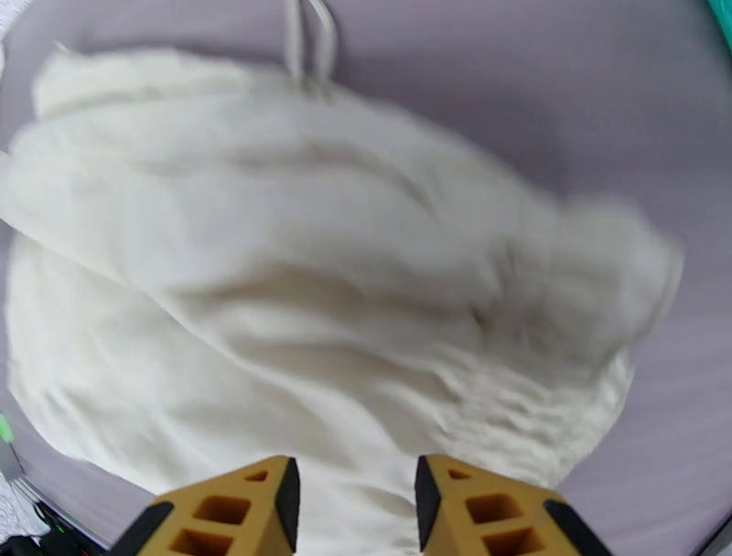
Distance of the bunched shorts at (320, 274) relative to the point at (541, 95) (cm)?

12.4

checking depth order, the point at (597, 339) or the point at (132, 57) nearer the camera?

point at (597, 339)

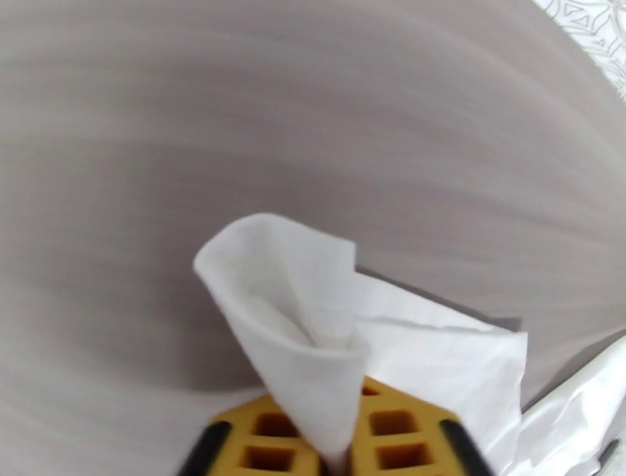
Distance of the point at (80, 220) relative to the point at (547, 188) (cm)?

17.8

